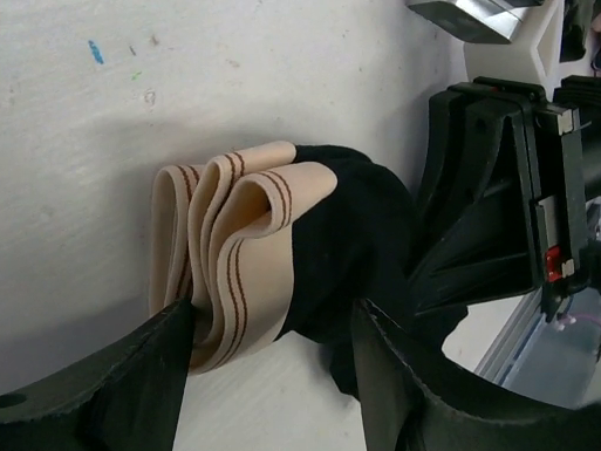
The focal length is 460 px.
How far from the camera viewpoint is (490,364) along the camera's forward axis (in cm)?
45.7

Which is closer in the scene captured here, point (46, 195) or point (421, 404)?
point (421, 404)

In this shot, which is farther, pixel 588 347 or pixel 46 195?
pixel 588 347

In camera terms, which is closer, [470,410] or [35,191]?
[470,410]

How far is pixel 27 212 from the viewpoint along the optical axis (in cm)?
12.0

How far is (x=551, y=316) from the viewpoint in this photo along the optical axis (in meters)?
0.570

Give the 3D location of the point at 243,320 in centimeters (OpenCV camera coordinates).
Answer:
(-1.7, 2.9, 13.8)

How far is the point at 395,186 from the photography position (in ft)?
0.647

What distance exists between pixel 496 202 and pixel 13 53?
19.9 centimetres

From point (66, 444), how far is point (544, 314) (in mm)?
610

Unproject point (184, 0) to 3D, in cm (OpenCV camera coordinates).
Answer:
(-3.5, -6.9, 13.8)

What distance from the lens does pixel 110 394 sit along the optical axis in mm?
78

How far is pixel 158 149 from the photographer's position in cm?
14.3

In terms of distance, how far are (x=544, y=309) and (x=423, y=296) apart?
40.5 centimetres

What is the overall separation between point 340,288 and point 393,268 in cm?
3.0

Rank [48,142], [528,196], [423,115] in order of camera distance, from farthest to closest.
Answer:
[423,115]
[528,196]
[48,142]

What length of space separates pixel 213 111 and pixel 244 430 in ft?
0.458

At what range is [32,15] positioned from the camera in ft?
0.362

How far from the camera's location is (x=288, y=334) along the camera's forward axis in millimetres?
212

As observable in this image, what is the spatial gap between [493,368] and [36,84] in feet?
1.568

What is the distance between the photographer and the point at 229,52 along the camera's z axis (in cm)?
15.4

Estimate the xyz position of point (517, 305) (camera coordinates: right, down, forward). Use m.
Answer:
(0.231, 0.085, 0.485)

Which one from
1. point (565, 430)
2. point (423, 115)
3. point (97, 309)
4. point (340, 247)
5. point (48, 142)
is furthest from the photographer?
point (423, 115)
